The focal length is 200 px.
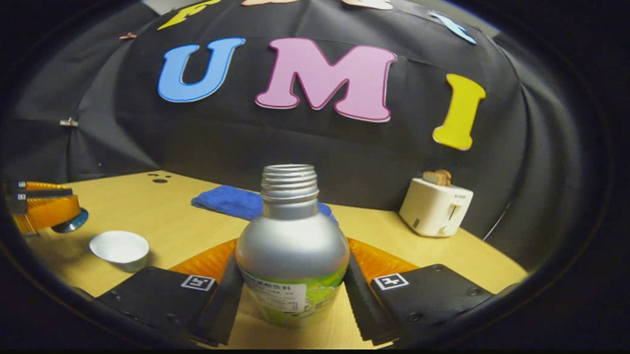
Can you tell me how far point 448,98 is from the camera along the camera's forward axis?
0.458m

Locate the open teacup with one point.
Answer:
[119,247]

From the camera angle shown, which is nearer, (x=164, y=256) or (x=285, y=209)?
(x=285, y=209)

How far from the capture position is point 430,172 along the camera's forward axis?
1.716ft

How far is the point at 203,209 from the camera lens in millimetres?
386

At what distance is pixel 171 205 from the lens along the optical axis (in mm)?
358

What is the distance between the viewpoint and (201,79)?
43.4 centimetres

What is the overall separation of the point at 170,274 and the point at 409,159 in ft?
2.017

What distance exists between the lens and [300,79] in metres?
0.461

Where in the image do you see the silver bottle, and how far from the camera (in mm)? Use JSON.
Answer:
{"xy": [291, 242], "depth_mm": 84}

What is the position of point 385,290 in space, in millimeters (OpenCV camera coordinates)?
(33, 58, 68)

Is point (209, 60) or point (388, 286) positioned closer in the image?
point (388, 286)

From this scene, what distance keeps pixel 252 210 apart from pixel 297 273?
0.368 metres

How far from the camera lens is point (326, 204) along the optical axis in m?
0.612

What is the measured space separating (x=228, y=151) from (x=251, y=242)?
0.529 m

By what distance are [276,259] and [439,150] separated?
62.5 centimetres

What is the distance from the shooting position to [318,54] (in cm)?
43.2

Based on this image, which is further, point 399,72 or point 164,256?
point 399,72

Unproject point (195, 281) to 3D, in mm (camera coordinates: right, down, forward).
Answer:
(-53, 57, 65)
